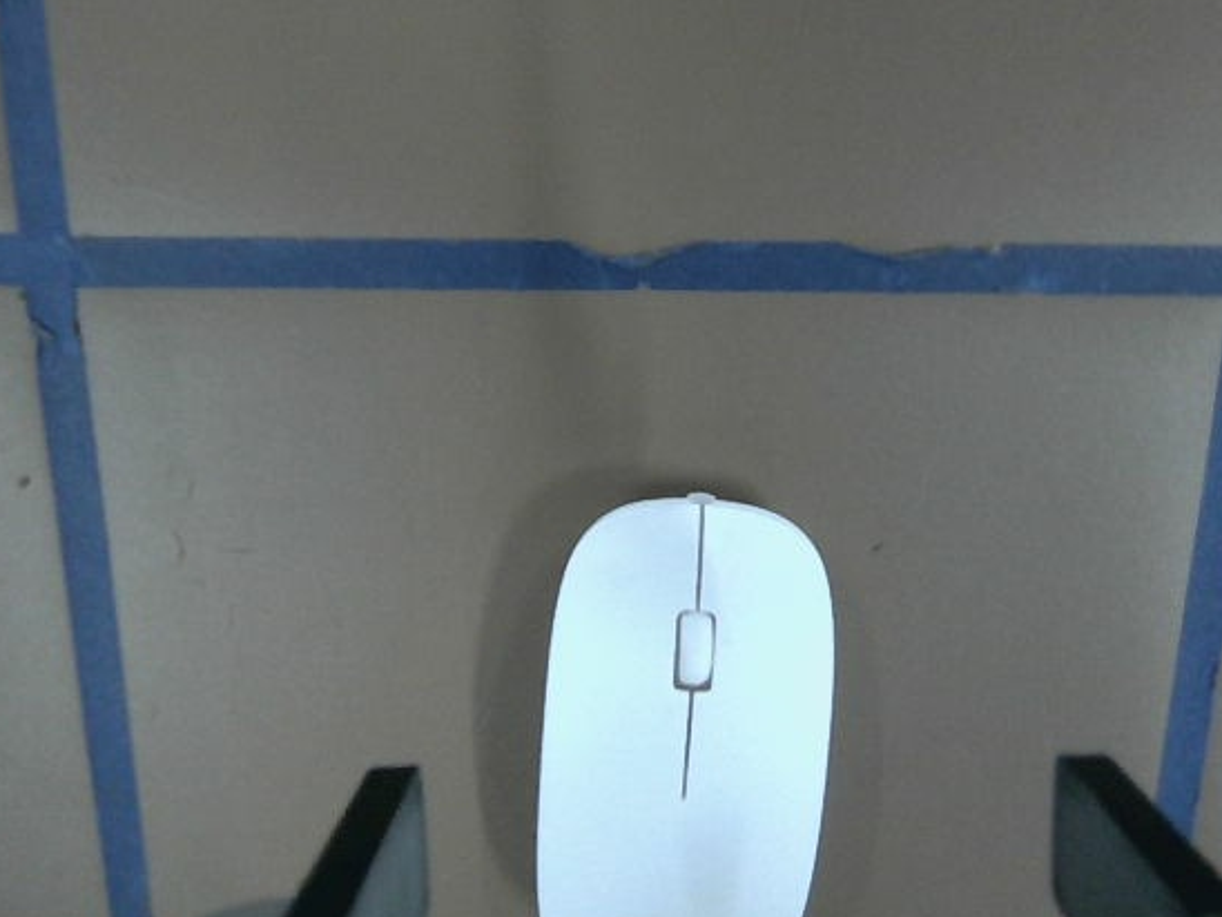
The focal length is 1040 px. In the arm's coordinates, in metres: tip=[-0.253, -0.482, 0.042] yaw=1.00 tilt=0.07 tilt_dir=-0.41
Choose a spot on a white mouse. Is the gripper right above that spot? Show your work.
White mouse: at (692, 623)
Going straight down, the gripper lands at: (715, 676)
Offset right in the image ≈ -0.003 m
Offset up in the image ≈ 0.011 m
Image right, in the arm's axes = (cos(yaw), sin(yaw)) = (cos(1.00), sin(1.00)) = (0.540, 0.841)
Image up, in the arm's axes = (-sin(yaw), cos(yaw)) = (-0.841, 0.540)
Move = offset right * image right + offset up * image up = -0.003 * (0.540, 0.841) + 0.011 * (-0.841, 0.540) = (-0.011, 0.003) m
Target = tip + move = (-0.253, -0.482) + (-0.011, 0.003) = (-0.264, -0.479) m
Length of the move = sqrt((-0.011)^2 + 0.003^2) = 0.011 m
Lined up (within 0.02 m)? 0.011 < 0.02, so yes
